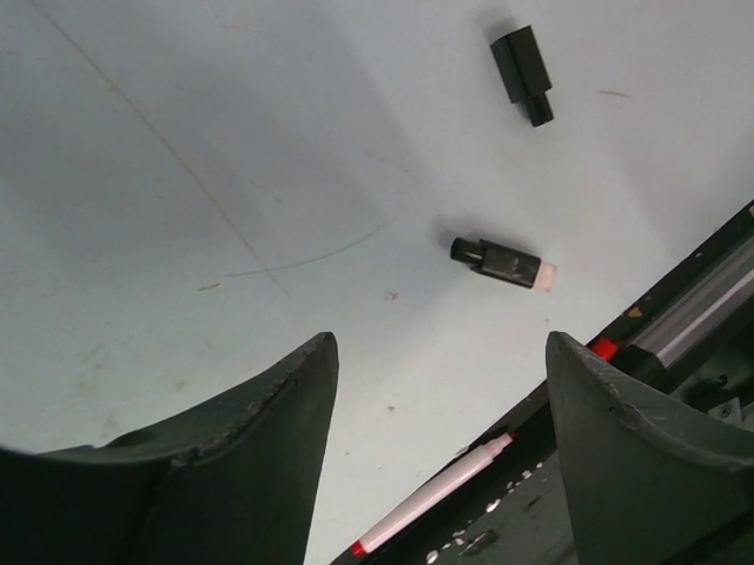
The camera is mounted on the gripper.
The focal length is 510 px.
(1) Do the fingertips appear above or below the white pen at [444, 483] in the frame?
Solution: Above.
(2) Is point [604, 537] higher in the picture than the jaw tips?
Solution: No.
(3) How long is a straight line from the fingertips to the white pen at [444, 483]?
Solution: 9.9 cm.
